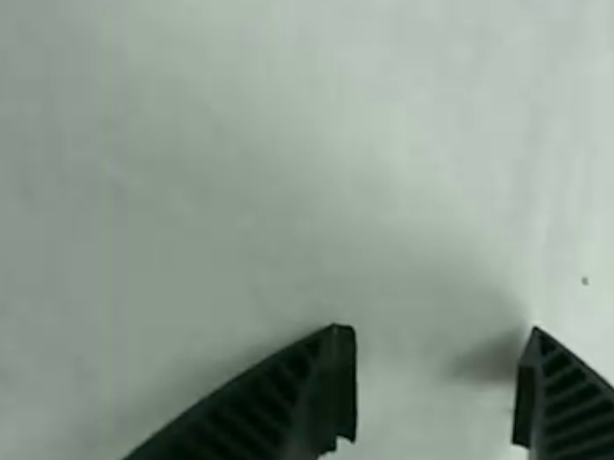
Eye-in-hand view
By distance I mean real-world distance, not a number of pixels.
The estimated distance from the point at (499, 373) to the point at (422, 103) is 45 mm.
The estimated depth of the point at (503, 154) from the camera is 117 mm.
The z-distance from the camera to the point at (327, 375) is 113 mm.
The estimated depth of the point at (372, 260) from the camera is 119 mm.
